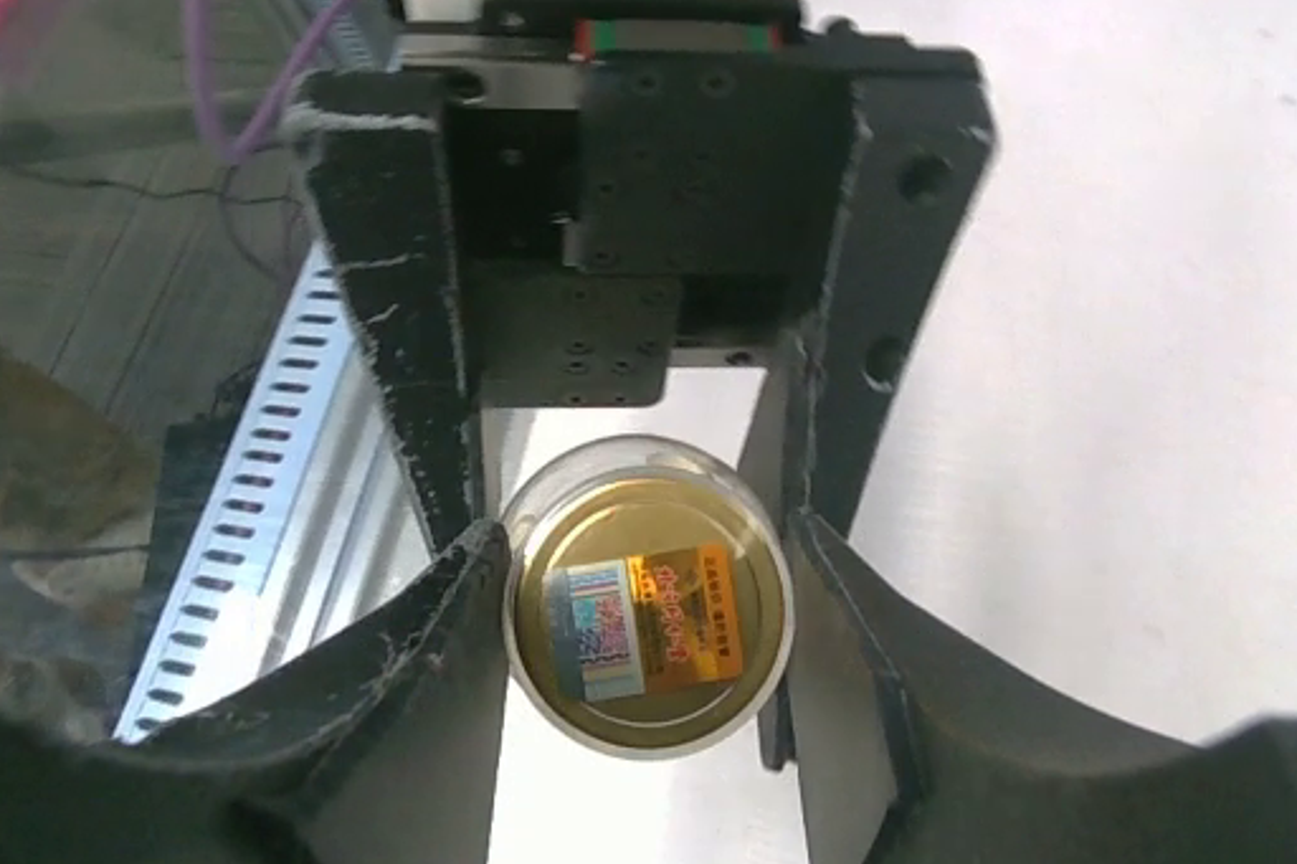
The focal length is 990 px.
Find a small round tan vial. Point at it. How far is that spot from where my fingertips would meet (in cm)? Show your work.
Where the fingertips would meet: pixel (650, 537), depth ≈ 14.9 cm
Small round tan vial: pixel (647, 601), depth ≈ 13.2 cm
Ahead = object depth − fingertip depth = 13.2 − 14.9 = -1.7 cm
Right of the fingertips ≈ 0.0 cm
Down from the fingertips ≈ 0.7 cm
Total distance = √(ahead² + right² + down²) = √((-1.7)² + 0.0² + 0.7²) = 1.8 cm
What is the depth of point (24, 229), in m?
0.488
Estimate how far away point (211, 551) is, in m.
0.389
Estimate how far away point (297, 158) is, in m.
0.135
